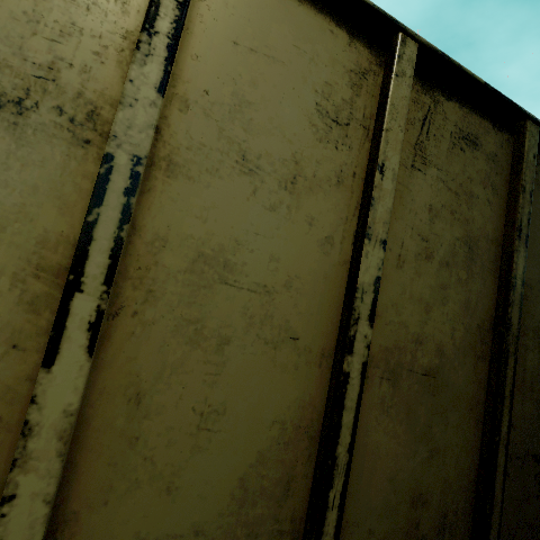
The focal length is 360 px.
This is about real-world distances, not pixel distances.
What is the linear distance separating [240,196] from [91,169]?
0.56 meters

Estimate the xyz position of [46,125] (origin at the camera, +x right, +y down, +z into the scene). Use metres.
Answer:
(-0.76, -0.49, 1.21)

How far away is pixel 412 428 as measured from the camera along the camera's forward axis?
1933 mm

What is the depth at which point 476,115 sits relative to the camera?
2.18m

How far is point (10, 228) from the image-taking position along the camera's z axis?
1.17 meters

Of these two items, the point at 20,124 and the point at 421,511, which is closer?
the point at 20,124

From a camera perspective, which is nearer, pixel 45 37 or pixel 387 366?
pixel 45 37

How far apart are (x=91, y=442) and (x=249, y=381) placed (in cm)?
59

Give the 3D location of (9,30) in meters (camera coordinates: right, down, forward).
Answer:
(-0.86, -0.79, 1.16)

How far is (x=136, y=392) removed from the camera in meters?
1.35

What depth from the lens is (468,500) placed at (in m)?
2.12

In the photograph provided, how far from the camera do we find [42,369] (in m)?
1.15

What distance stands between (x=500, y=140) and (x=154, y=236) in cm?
226

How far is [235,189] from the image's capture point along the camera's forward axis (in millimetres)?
1500

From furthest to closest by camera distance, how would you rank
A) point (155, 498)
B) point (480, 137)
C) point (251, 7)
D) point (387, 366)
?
point (480, 137) → point (387, 366) → point (251, 7) → point (155, 498)

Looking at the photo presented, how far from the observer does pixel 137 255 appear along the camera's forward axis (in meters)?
1.34

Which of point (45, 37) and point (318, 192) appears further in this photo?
point (318, 192)

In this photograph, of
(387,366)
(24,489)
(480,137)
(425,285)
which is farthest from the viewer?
(480,137)

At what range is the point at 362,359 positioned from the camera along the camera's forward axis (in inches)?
66.6

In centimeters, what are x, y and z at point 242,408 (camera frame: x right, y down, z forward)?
(-11, 57, 152)

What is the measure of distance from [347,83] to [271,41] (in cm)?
43

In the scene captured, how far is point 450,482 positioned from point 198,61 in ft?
8.14

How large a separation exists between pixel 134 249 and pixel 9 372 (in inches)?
21.3
